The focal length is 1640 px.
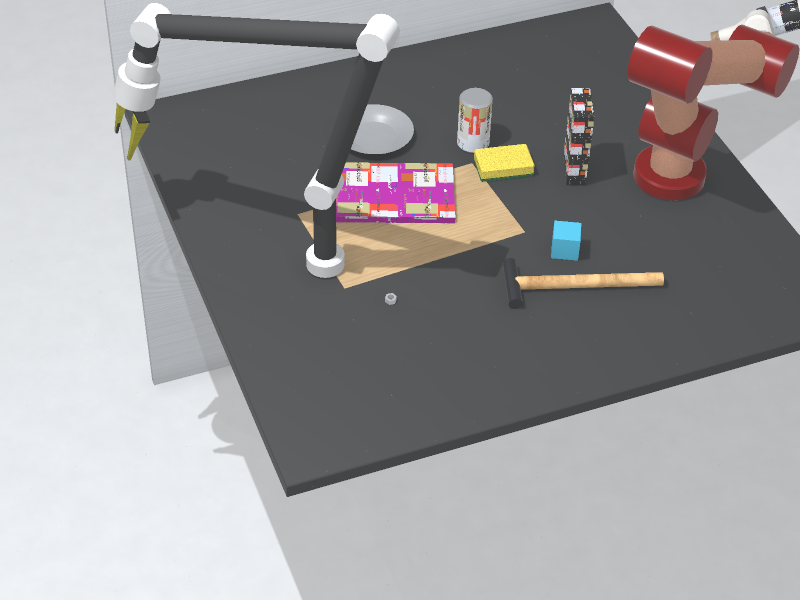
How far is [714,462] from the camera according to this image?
12.838 ft

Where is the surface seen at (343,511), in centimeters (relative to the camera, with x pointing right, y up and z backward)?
(-13.0, -48.7, -378.7)

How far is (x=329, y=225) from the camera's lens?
301.3 cm

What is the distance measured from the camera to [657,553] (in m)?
3.720

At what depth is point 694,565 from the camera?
3.699 m

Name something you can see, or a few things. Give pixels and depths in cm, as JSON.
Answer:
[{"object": "plate", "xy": [382, 130], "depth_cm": 339.8}, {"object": "can", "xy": [474, 119], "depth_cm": 329.3}]

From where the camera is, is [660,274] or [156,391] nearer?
[660,274]

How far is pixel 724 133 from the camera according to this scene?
479.7 cm

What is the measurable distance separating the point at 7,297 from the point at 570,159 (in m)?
1.712

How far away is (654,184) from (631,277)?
26.7 centimetres

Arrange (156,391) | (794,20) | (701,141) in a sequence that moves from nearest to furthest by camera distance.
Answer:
(701,141)
(794,20)
(156,391)

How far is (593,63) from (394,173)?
1.929 feet

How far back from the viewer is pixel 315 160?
131.16 inches

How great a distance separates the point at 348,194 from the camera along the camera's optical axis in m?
3.236

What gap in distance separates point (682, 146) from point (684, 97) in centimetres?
21.2

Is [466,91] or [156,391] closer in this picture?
[466,91]

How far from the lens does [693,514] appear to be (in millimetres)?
3801

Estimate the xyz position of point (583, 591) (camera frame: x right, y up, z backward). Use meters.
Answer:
(0.406, -0.646, -3.642)
